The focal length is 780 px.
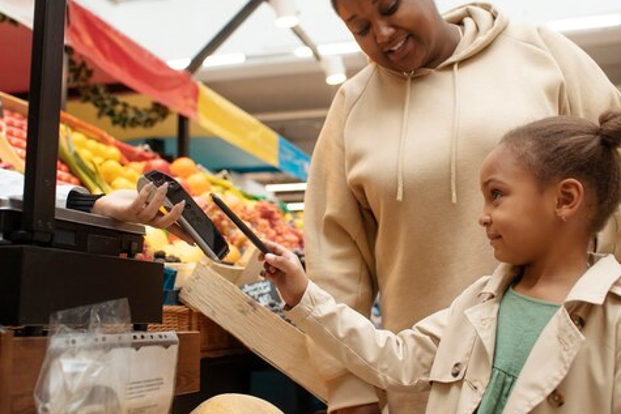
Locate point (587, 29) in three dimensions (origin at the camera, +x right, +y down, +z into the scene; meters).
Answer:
(2.63, -1.68, 7.35)

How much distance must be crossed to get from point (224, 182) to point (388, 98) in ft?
9.57

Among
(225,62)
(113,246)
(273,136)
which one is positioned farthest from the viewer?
(225,62)

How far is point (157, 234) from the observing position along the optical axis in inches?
103

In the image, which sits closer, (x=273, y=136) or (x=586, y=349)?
(x=586, y=349)

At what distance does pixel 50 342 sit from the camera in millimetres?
881

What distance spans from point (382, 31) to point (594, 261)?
642mm

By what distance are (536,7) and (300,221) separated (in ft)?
12.9

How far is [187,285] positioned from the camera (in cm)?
163

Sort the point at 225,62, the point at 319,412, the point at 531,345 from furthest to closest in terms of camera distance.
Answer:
the point at 225,62 > the point at 319,412 > the point at 531,345

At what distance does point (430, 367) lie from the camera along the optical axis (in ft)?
4.99

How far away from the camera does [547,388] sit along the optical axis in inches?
47.4

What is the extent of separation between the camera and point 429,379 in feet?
4.75

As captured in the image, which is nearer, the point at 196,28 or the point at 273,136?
the point at 273,136

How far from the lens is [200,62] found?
485 centimetres

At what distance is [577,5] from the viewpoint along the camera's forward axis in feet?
25.1

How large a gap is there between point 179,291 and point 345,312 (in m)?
0.48

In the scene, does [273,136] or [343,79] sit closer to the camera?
[273,136]

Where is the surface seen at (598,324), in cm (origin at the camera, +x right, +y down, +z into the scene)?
(46, 19, 126)

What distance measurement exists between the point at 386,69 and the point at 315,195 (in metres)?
0.34

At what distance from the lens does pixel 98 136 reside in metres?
4.03

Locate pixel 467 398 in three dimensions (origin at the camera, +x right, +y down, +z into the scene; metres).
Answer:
(0.27, 0.33, 1.33)
